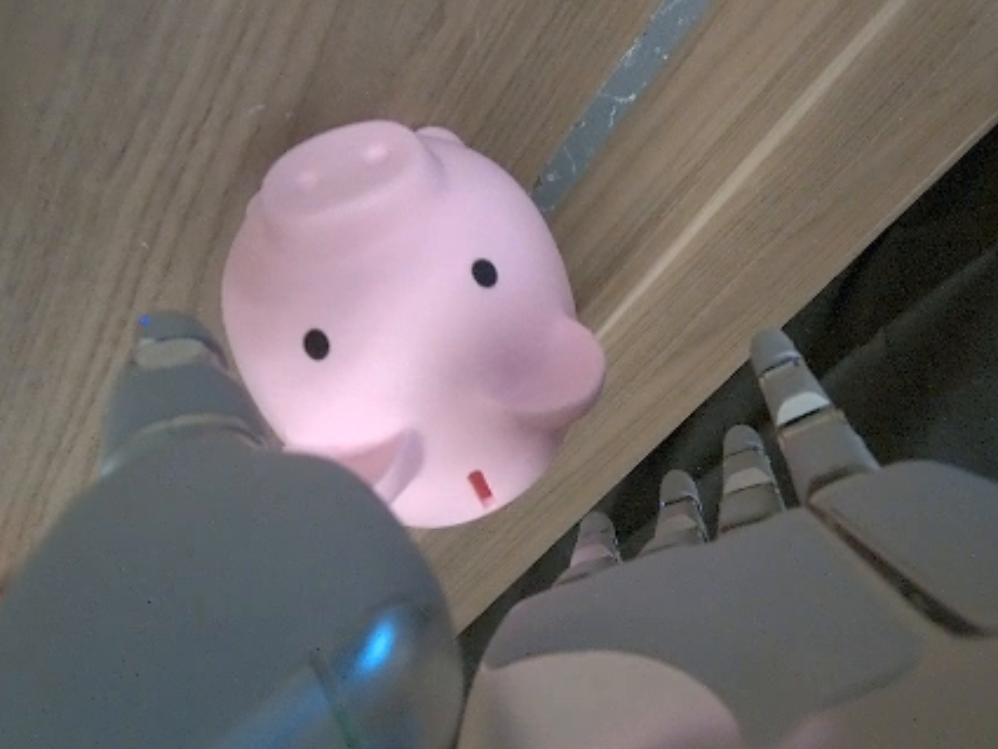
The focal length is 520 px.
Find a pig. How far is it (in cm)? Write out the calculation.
Location: (398, 297)
Endpoints: (250, 205), (567, 427)
Apparent size = √((567 − 250)² + (427 − 205)²) = 387 px
True size ≈ 11.0 cm
Depth = focal length × true size / apparent size = 520 × 11.0 / 387 = 14.8 cm
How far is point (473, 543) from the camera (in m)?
0.457
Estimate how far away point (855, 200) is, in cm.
36.5
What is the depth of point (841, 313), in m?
0.430
